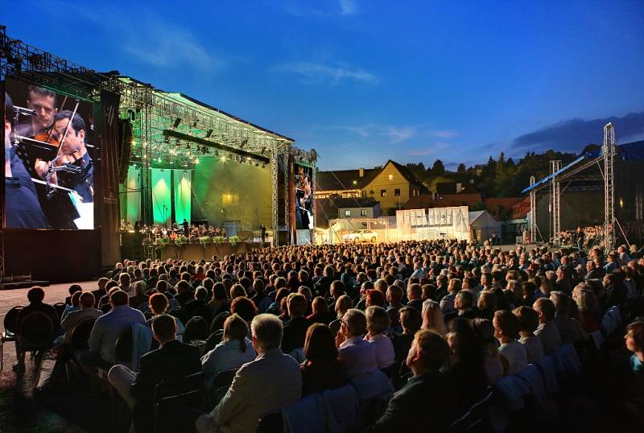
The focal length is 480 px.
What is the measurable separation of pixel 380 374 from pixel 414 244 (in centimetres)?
1799

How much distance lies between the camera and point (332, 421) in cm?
289

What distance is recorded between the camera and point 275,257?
552 inches

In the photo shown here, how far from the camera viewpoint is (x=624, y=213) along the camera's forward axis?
63.7ft

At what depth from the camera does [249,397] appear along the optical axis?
289cm

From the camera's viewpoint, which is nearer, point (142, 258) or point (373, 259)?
point (373, 259)

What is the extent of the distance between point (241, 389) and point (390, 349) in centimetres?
133

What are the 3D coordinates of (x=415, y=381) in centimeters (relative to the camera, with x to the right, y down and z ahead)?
(52, 91, 263)

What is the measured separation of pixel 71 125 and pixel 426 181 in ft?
227

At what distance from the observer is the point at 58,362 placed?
540 centimetres

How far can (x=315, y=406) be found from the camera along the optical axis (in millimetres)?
2854

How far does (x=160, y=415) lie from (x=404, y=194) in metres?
56.4

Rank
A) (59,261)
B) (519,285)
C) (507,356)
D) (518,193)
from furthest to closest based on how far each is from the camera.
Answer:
(518,193), (59,261), (519,285), (507,356)

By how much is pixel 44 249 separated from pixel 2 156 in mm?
3680

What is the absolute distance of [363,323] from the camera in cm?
356

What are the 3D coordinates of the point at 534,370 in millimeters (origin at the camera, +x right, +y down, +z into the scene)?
(1564, 1132, 3510)

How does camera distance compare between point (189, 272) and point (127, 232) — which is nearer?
point (189, 272)

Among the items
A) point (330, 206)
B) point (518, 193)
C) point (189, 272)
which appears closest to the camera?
point (189, 272)

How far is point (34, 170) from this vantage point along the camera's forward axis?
14.4 meters

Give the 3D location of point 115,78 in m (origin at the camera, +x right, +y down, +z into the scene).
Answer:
(-7.46, -4.99, 17.27)

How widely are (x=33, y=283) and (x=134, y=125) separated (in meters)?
7.78

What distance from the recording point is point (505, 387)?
313cm

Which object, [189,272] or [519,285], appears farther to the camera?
[189,272]
